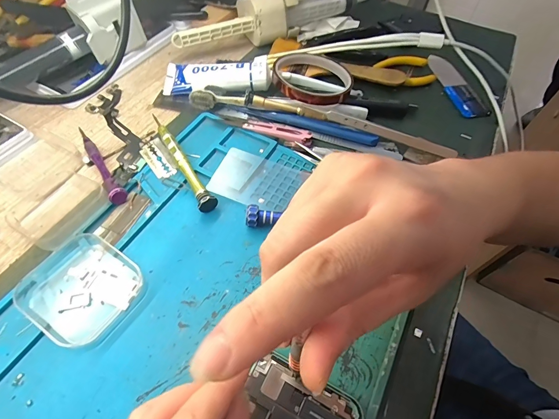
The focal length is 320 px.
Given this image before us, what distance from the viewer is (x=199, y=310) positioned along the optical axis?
0.728 ft

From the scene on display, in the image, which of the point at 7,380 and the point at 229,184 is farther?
the point at 229,184

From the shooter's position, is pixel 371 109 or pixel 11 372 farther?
pixel 371 109

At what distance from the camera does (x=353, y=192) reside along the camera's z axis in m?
0.12

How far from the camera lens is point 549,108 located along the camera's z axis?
96.1 centimetres

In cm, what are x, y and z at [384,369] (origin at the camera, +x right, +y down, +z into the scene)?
(6.7, 10.3, 20.4)

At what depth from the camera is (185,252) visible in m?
0.25

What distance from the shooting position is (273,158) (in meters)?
0.30

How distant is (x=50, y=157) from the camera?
0.984 ft

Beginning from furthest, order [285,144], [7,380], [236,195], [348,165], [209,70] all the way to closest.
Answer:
[209,70] → [285,144] → [236,195] → [7,380] → [348,165]

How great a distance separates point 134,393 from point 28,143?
25.6 cm

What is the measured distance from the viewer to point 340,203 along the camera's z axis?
4.75 inches

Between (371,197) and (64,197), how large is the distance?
10.59 inches

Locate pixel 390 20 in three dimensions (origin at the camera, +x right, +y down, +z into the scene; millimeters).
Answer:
(151, -258, 434)

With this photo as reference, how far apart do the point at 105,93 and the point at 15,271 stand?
0.682 ft

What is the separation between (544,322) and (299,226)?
48.53 inches

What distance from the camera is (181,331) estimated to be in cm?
21.4

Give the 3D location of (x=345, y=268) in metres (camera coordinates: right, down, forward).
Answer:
(0.020, 0.018, 0.095)

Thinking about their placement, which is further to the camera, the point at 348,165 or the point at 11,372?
the point at 11,372

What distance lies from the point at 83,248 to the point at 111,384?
98 millimetres

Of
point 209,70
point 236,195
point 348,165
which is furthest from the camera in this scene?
point 209,70

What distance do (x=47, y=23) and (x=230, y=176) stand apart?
30.4 cm

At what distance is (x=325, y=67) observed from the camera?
0.36 m
